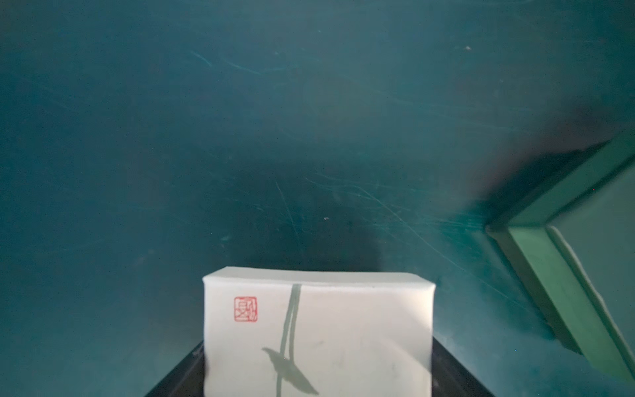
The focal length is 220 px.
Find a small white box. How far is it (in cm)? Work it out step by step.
Position in the image: (305, 332)
Edge pixels: (204, 331), (432, 331)
Apparent size = 432 − 204 = 228 px
True size ≈ 8.0 cm
Distance from the camera = focal length × true size ÷ apparent size = 220 × 8.0 ÷ 228 = 7.7 cm
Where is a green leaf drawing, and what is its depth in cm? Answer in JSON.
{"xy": [285, 367], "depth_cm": 7.7}
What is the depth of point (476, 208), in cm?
12.7
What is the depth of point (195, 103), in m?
0.119
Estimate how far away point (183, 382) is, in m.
0.070
